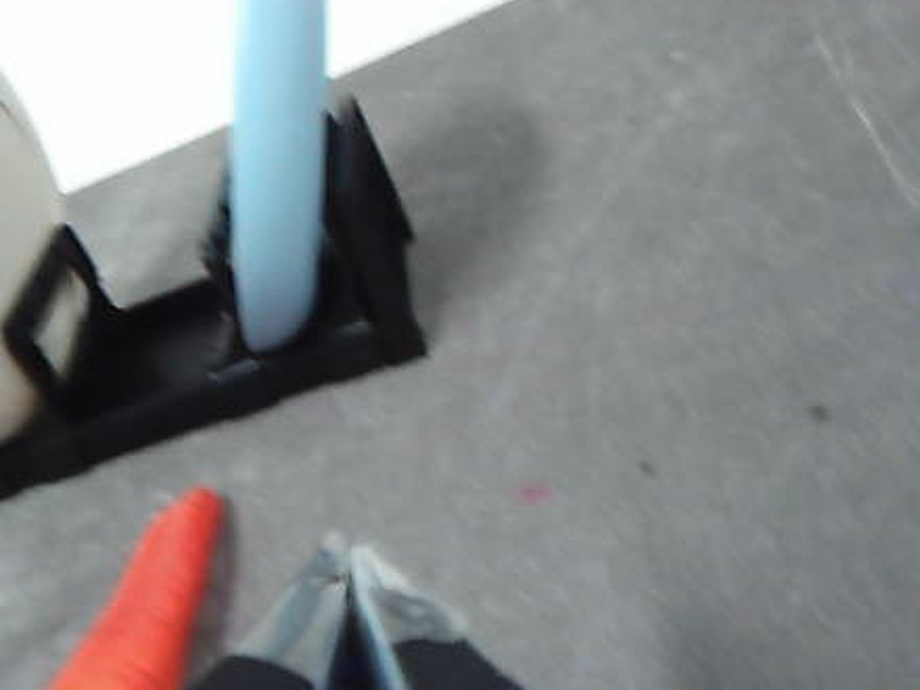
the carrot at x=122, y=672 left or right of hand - Left.
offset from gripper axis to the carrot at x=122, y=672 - Left by 6.8 centimetres, down by 11.0 centimetres.
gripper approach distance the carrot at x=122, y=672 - 11.8 centimetres.
